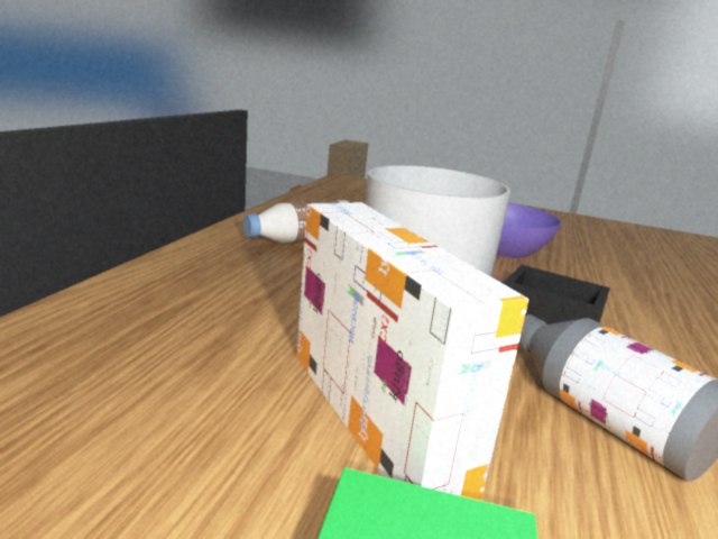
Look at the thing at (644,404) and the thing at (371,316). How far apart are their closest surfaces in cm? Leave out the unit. 11.0
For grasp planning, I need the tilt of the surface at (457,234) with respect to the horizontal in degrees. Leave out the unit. 89
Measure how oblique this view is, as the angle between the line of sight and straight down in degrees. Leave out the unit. 69
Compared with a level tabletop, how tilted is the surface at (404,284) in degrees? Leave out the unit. 90
